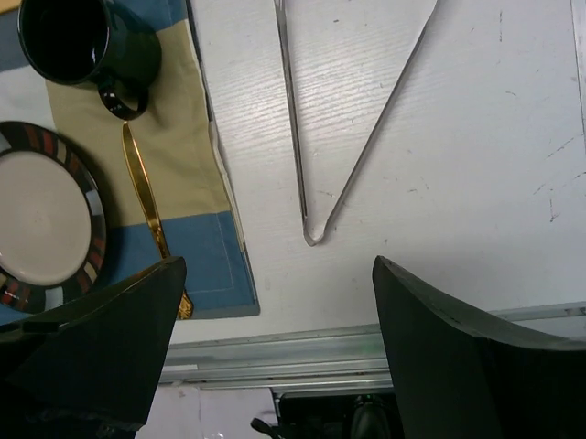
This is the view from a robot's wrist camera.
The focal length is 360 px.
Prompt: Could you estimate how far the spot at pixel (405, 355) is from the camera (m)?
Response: 0.109 m.

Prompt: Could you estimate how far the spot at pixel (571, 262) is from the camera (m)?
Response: 0.324 m.

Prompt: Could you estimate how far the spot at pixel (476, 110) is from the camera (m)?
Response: 0.319 m.

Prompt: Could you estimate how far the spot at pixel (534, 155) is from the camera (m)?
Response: 0.316 m.

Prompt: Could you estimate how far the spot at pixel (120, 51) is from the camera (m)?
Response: 0.300 m.

